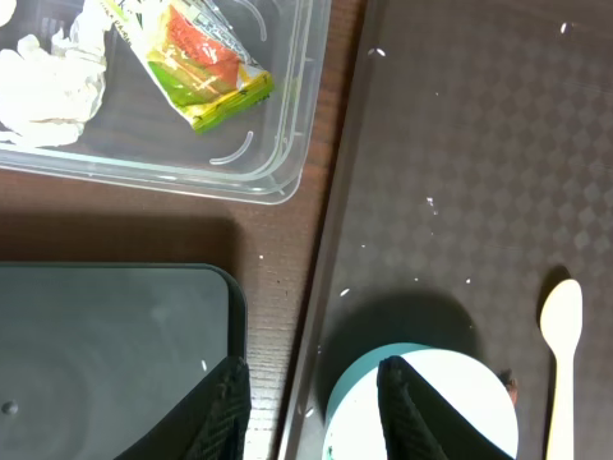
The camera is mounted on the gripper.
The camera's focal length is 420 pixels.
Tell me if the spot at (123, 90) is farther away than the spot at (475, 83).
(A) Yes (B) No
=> (B) No
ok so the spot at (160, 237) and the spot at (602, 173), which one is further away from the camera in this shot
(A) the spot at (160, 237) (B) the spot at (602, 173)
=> (B) the spot at (602, 173)
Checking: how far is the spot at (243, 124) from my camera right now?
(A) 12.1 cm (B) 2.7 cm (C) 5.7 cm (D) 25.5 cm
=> (D) 25.5 cm
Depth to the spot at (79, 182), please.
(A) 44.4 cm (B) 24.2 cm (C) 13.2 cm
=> (B) 24.2 cm
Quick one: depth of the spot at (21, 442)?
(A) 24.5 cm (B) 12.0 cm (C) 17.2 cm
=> (A) 24.5 cm
